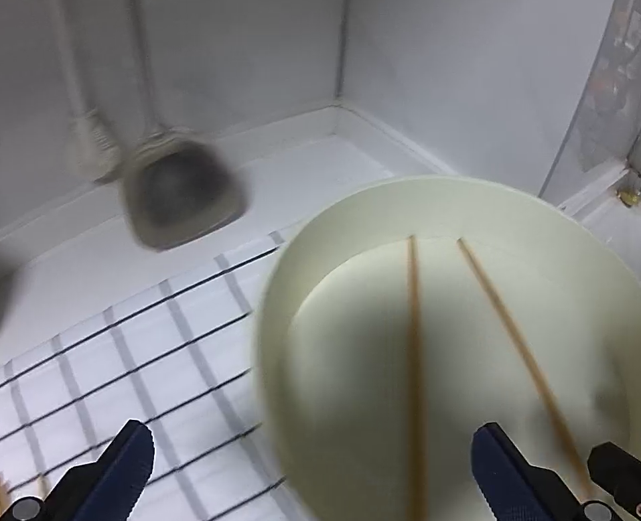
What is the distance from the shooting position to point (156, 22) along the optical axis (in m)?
0.286

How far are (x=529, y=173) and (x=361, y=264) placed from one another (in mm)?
162

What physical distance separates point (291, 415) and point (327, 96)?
36.6cm

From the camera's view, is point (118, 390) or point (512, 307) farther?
point (512, 307)

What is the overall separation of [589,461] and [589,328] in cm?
18.8

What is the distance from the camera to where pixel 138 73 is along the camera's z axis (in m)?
0.305

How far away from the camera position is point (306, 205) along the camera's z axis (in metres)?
0.391

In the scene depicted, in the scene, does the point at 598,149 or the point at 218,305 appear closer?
the point at 218,305

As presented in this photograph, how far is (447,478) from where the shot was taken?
203 millimetres

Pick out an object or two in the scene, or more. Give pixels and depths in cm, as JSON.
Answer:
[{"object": "black-and-white checked cloth", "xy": [179, 400], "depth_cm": 25.0}, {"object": "metal spatula", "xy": [179, 192], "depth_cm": 31.0}]

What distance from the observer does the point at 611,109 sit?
0.292 m

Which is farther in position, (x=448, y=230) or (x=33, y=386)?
(x=448, y=230)

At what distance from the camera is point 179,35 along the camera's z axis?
0.307 meters

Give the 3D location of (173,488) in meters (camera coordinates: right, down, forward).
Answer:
(-0.090, 0.136, 0.209)

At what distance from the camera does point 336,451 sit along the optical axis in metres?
0.213

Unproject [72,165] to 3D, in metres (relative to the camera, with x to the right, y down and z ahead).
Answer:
(-0.219, -0.092, 0.314)

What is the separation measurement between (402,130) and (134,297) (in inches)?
11.99

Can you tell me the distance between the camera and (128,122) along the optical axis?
0.326 m
